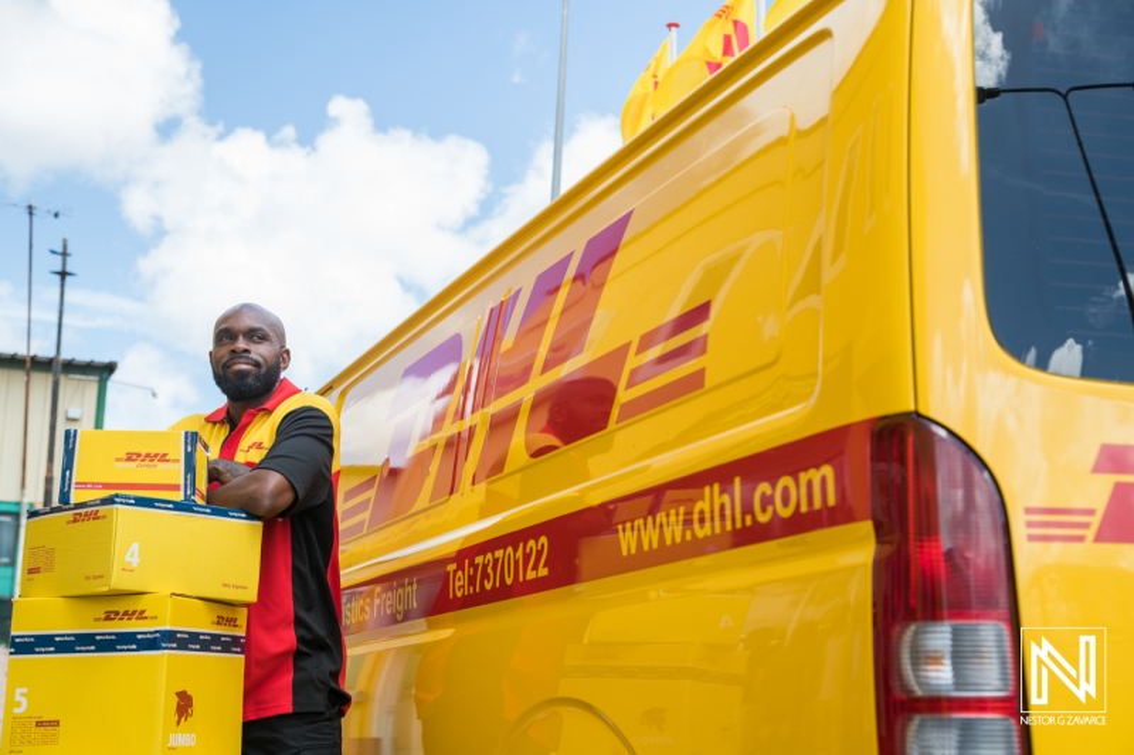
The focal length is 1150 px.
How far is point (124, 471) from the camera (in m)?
3.027
